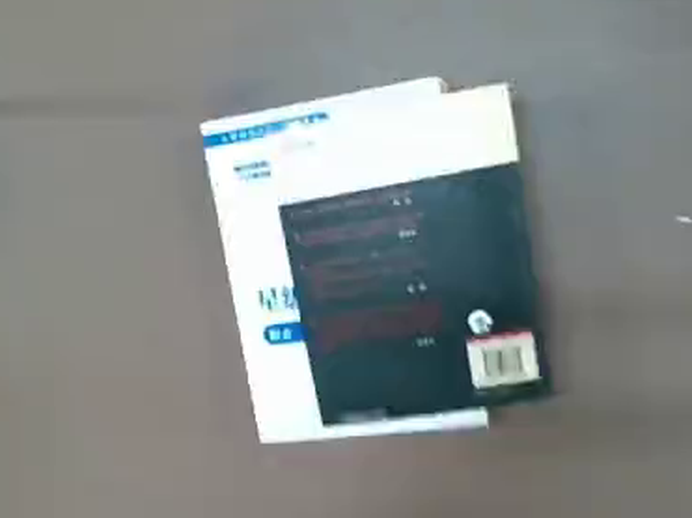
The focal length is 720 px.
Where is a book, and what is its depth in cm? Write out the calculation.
Position in the image: (411, 261)
Opposite edges: (389, 114), (434, 413)
Size in pixels = √((434 − 389)² + (413 − 114)²) = 302 px
True size ≈ 20.3 cm
Depth = focal length × true size ÷ size in pixels = 720 × 20.3 ÷ 302 = 48.4 cm
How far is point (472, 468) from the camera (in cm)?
55.9
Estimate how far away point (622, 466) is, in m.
0.533
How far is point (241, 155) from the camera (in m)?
0.505
